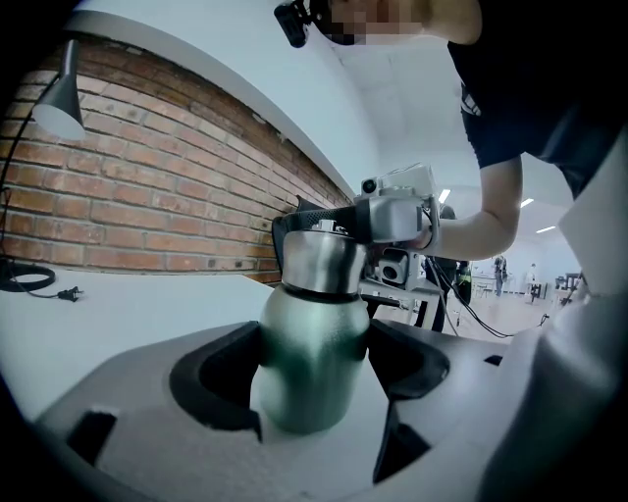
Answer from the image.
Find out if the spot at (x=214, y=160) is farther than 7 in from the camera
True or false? True
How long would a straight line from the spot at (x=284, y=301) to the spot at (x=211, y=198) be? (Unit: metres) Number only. 0.519
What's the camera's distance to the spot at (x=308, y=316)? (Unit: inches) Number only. 3.1
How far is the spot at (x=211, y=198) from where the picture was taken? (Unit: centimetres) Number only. 42.6
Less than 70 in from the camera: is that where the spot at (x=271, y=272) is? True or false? True
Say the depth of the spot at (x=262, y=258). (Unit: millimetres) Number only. 642
